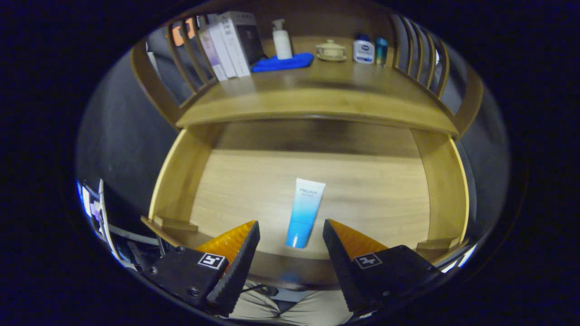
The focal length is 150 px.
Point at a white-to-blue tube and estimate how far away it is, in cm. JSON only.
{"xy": [305, 213], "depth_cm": 20.2}
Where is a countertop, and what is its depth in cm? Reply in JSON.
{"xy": [317, 97], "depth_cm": 17.9}
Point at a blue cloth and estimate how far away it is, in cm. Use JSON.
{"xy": [283, 62], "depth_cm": 26.1}
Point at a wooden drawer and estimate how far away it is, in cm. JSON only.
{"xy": [181, 181], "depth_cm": 21.2}
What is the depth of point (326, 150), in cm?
27.0
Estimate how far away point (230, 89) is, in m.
0.244
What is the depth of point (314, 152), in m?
0.271
